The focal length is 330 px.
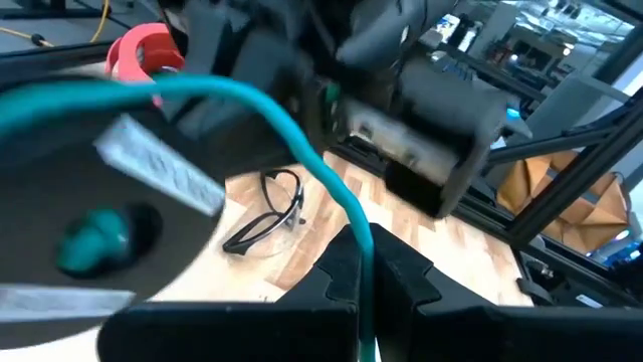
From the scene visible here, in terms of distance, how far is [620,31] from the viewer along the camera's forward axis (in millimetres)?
2965

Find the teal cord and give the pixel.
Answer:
(292,134)

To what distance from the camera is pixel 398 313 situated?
0.217 feet

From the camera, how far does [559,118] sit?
1330 mm

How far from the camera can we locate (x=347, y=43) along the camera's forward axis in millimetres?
128

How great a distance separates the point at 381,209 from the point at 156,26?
0.364 m

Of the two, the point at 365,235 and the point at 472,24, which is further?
the point at 472,24

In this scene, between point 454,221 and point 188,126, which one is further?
point 454,221

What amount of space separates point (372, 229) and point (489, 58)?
381.0cm

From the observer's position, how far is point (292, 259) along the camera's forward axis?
33.9 centimetres

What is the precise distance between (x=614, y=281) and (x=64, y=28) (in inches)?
122.85

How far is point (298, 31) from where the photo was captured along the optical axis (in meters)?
0.129

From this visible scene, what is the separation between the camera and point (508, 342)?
3.4cm

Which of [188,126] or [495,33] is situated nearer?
[188,126]

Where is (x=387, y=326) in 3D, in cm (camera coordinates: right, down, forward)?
(1.4, 3.3, 7.4)

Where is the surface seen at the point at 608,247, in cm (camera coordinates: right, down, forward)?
(111.4, 24.8, 126.2)

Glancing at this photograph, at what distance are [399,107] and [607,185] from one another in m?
1.637

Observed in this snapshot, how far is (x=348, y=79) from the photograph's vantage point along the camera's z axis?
0.407 feet
